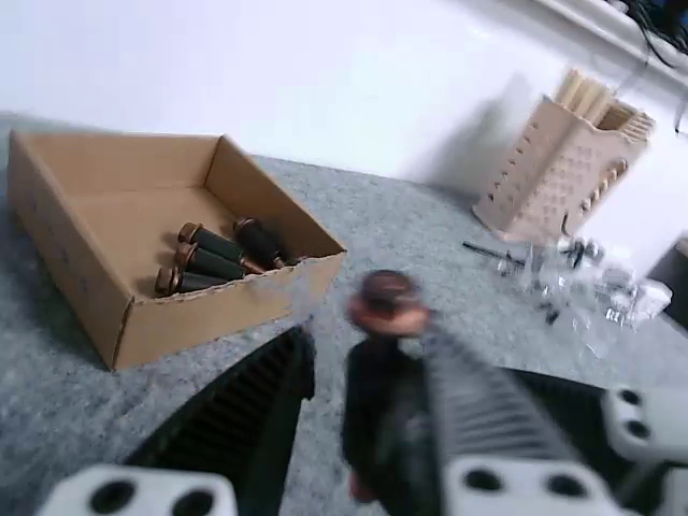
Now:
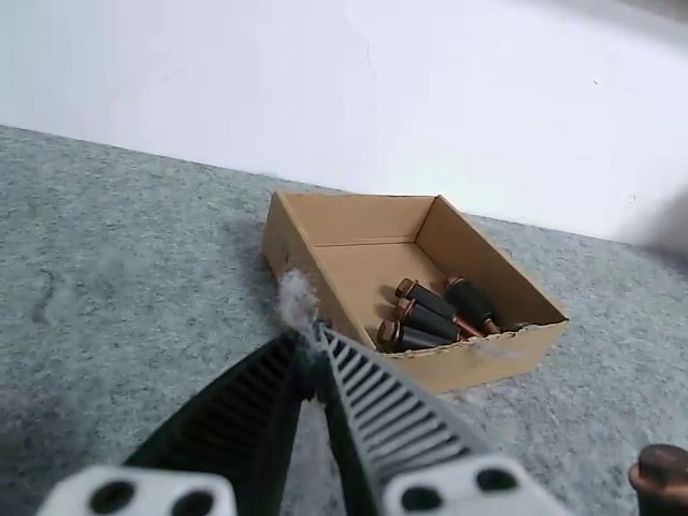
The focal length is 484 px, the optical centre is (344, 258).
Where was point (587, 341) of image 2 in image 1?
[372, 270]
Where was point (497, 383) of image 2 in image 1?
[285, 318]
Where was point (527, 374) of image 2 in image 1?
[315, 307]
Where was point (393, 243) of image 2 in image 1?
[179, 188]
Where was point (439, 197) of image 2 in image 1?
[223, 136]
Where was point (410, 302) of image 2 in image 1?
[191, 247]
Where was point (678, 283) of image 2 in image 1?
[452, 214]
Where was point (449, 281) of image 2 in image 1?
[238, 223]
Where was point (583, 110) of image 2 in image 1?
[363, 51]
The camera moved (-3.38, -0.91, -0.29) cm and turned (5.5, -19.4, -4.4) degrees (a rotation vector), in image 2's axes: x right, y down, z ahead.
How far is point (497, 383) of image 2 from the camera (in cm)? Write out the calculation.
Match in image 1: (285, 318)
Lens distortion: small
Corrected for the turn = (285, 318) rotated by (-5.5, 19.4, 4.4) degrees = (445, 369)
Shift in x = 445 - 497 = -52 px
Pixels from centre = 445 - 344 = 101 px
Depth = (focal length * move right - pixels from centre * move ahead) / shift = (484 * (-3.38) - 101 * (-0.29)) / (-52) = (-1635.92 - (-29.29)) / (-52) = -1606.63 / (-52) = 30.9 cm
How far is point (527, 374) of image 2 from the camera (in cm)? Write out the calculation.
Match in image 1: (315, 307)
Lens distortion: small
Corrected for the turn = (315, 307) rotated by (-5.5, 19.4, 4.4) degrees = (477, 362)
Shift in x = 477 - 527 = -50 px
Pixels from centre = 477 - 344 = 133 px
Depth = (focal length * move right - pixels from centre * move ahead) / shift = (484 * (-3.38) - 133 * (-0.29)) / (-50) = (-1635.92 - (-38.57)) / (-50) = -1597.35 / (-50) = 31.9 cm
